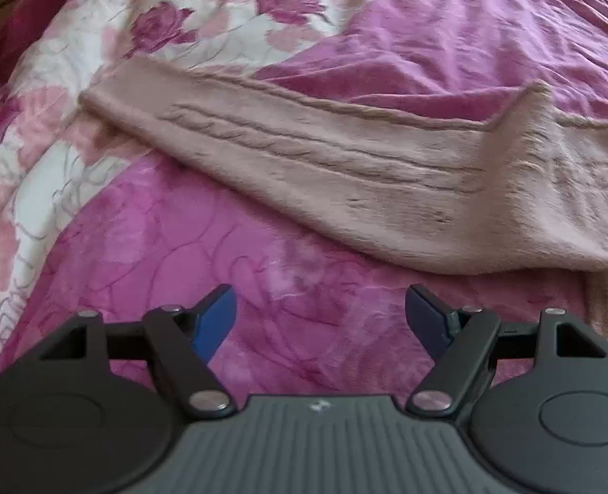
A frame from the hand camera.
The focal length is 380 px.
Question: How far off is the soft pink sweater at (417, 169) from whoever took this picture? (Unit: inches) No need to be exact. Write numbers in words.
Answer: nine inches

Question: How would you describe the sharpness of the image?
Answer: Slightly soft and blurry

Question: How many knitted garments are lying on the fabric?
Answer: One

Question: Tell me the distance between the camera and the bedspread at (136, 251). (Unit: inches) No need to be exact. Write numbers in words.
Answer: seven inches

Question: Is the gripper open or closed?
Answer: The gripper is open.

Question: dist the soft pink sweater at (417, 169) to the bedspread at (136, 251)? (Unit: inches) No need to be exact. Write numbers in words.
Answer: seven inches

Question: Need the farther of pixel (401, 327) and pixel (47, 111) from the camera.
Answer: pixel (47, 111)

